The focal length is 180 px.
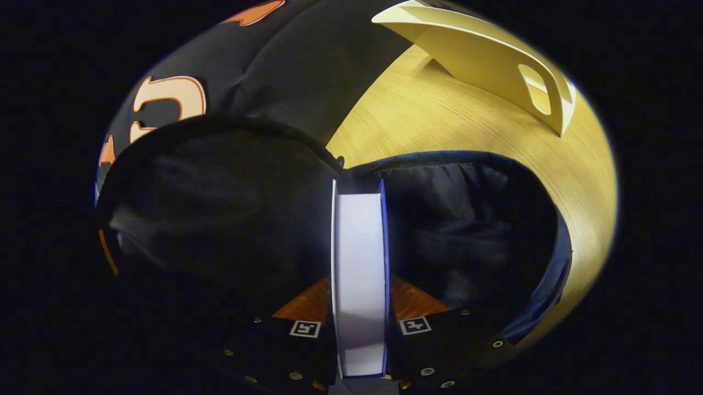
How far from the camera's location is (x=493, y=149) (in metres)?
0.158

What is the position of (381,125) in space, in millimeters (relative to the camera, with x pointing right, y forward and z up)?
(62, 333, 182)

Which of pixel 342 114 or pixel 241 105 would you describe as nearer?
pixel 241 105

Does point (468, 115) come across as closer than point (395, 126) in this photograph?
Yes

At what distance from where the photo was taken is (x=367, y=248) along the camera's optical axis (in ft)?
0.366

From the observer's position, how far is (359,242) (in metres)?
0.114

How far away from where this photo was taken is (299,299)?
9.2cm

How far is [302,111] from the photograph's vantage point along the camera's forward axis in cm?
37.2

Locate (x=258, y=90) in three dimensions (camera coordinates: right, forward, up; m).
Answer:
(-0.208, 0.271, 0.282)

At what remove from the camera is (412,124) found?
269 millimetres

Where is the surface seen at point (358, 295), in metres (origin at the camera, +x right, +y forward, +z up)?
(0.004, 0.095, -0.066)

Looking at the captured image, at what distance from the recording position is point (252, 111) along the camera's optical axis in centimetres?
31.3

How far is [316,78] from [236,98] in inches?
7.58

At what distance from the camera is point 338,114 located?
0.428 m

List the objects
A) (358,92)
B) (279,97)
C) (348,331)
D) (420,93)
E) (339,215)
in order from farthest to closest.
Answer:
(358,92), (279,97), (420,93), (339,215), (348,331)

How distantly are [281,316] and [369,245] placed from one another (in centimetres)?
7.5

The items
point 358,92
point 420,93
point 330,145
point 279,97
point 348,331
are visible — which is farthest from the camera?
point 330,145

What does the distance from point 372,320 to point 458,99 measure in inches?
12.85

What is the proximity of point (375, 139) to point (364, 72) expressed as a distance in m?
0.249

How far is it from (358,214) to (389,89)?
1.231 feet

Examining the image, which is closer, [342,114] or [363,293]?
[363,293]

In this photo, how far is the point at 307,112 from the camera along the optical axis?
381 millimetres

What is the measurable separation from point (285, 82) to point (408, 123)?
0.292 meters
